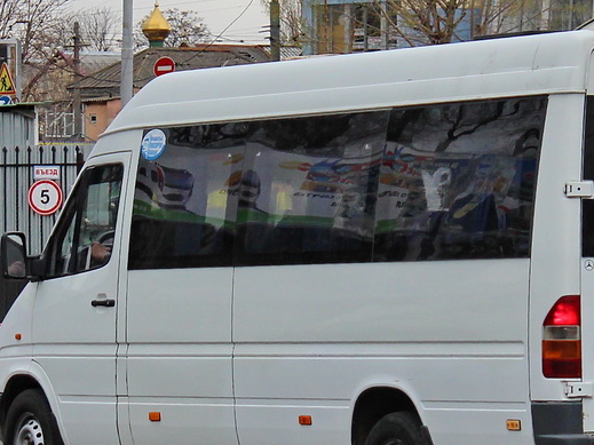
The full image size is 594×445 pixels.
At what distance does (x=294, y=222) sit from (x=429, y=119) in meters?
1.17

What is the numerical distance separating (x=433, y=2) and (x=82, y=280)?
2658 centimetres

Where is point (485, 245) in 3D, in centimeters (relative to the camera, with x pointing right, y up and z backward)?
(99, -12, -959)

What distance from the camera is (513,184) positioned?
31.3 feet

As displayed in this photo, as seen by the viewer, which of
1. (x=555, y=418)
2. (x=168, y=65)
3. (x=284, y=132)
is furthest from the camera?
(x=168, y=65)

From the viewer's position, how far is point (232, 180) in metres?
11.4

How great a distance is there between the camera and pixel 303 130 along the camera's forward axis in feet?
35.9

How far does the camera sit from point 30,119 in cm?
3044

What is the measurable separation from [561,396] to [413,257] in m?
1.31

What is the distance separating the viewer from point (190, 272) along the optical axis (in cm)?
1151

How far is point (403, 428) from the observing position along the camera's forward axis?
996 cm

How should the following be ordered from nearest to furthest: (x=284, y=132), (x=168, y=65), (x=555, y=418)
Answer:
(x=555, y=418) → (x=284, y=132) → (x=168, y=65)

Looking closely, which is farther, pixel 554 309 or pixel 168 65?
pixel 168 65

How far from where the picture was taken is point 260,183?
11.2 metres

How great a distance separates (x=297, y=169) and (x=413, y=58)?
3.43 ft

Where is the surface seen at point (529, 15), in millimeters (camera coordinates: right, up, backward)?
(5417, 4833, -42821)

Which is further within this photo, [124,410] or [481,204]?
[124,410]

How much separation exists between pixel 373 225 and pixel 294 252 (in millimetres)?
682

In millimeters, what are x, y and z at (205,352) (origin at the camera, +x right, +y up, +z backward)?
(-565, -805, -11373)

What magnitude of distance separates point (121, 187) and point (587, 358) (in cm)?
420

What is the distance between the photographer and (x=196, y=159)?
1172 centimetres

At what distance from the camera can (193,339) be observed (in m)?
11.5

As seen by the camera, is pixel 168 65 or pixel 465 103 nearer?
pixel 465 103
